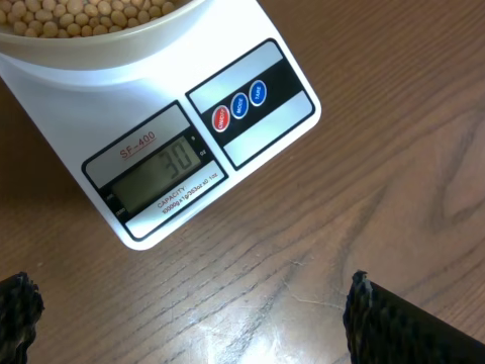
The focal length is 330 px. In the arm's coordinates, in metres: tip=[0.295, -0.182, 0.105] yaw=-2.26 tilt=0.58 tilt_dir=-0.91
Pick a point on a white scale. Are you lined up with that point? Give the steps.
White scale: at (163, 126)
Spot straight below the gripper: (168, 255)
Gap right in the image ≈ -0.006 m
Gap up in the image ≈ 0.077 m
Image right, in the arm's axes = (cos(yaw), sin(yaw)) = (cos(-2.26), sin(-2.26)) = (-0.636, -0.772)
Image up, in the arm's axes = (-sin(yaw), cos(yaw)) = (0.772, -0.636)
Move = gap right * image right + gap up * image up = -0.006 * (-0.636, -0.772) + 0.077 * (0.772, -0.636) = (0.063, -0.044) m
Target = tip + move = (0.295, -0.182) + (0.063, -0.044) = (0.358, -0.226) m
Distance to move = sqrt(0.063^2 + (-0.044)^2) = 0.077 m
Lined up (within 0.02 m)? 0.077 >= 0.02, so no
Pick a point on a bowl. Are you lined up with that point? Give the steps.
Bowl: at (108, 51)
Spot straight below the gripper: (168, 255)
Gap right in the image ≈ -0.029 m
Gap up in the image ≈ 0.084 m
Image right, in the arm's axes = (cos(yaw), sin(yaw)) = (cos(-2.26), sin(-2.26)) = (-0.636, -0.772)
Image up, in the arm's axes = (-sin(yaw), cos(yaw)) = (0.772, -0.636)
Move = gap right * image right + gap up * image up = -0.029 * (-0.636, -0.772) + 0.084 * (0.772, -0.636) = (0.083, -0.031) m
Target = tip + move = (0.295, -0.182) + (0.083, -0.031) = (0.378, -0.213) m
Distance to move = sqrt(0.083^2 + (-0.031)^2) = 0.089 m
Lined up (within 0.02 m)? 0.089 >= 0.02, so no
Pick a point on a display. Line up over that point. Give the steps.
Display: at (174, 162)
Spot straight below the gripper: (168, 255)
Gap right in the image ≈ 0.001 m
Gap up in the image ≈ 0.057 m
Image right, in the arm's axes = (cos(yaw), sin(yaw)) = (cos(-2.26), sin(-2.26)) = (-0.636, -0.772)
Image up, in the arm's axes = (-sin(yaw), cos(yaw)) = (0.772, -0.636)
Move = gap right * image right + gap up * image up = 0.001 * (-0.636, -0.772) + 0.057 * (0.772, -0.636) = (0.043, -0.037) m
Target = tip + move = (0.295, -0.182) + (0.043, -0.037) = (0.338, -0.219) m
Distance to move = sqrt(0.043^2 + (-0.037)^2) = 0.057 m
Lined up to begin with (within 0.02 m)? 0.057 >= 0.02, so no
